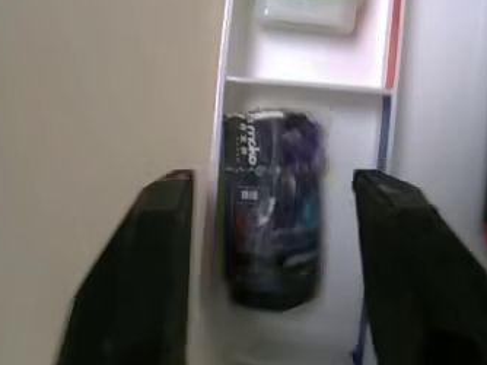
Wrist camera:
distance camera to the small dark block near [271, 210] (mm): 125
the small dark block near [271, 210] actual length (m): 0.044
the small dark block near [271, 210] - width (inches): 0.9
